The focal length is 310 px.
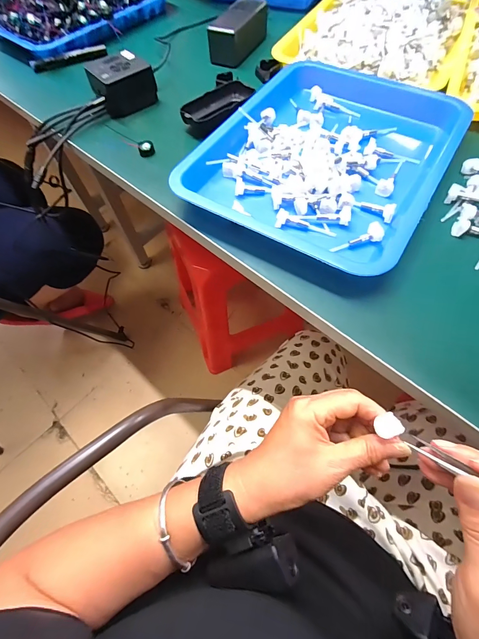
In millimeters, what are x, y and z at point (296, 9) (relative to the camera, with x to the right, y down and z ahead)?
(110, -601, 603)

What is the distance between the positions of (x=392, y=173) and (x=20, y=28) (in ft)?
2.239

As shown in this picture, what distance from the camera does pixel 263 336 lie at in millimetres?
952

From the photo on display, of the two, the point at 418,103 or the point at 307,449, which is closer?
the point at 307,449

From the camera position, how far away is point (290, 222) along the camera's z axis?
1.141 ft

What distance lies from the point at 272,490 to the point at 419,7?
73.3 centimetres

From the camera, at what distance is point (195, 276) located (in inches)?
27.88

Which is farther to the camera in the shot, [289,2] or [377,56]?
[289,2]

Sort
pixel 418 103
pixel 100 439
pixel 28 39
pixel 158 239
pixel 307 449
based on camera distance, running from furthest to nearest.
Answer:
1. pixel 158 239
2. pixel 28 39
3. pixel 418 103
4. pixel 100 439
5. pixel 307 449

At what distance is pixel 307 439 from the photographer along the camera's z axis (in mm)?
230

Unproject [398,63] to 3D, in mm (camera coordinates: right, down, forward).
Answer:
(235, -378, 458)

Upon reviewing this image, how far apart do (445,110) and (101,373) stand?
1131 millimetres

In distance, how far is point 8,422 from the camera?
3.655 ft

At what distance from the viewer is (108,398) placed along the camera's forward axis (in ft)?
3.477

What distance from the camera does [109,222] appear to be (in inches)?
55.91

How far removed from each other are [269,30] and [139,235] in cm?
78.0

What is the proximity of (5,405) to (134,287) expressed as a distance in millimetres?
626

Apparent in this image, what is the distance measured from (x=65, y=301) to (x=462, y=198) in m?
1.138

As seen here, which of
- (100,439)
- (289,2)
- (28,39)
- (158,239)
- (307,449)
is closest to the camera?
(307,449)

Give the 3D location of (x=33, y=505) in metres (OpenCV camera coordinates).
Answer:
(-0.214, 0.192, 0.322)

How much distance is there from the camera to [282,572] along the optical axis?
0.744ft

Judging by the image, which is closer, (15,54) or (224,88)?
(224,88)

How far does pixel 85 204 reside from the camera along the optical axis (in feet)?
4.283
